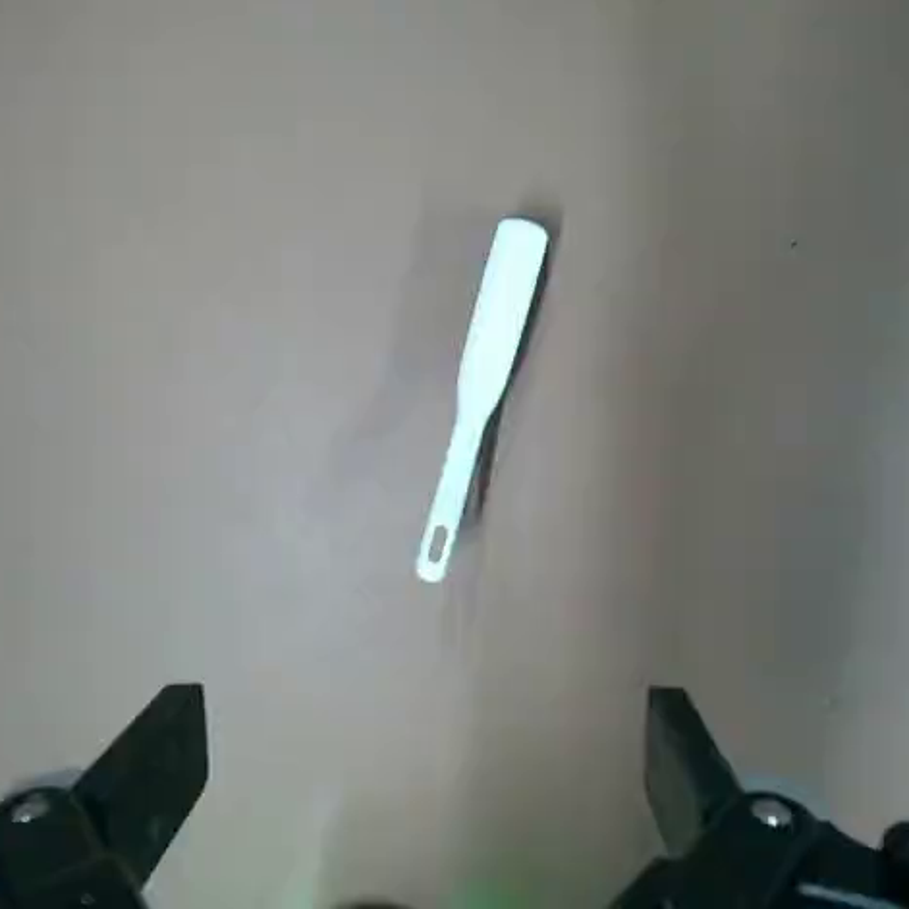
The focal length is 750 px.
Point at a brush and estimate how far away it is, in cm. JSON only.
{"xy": [483, 381], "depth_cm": 57.4}
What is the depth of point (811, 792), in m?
0.658
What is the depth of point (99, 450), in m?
0.631
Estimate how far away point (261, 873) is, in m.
0.685
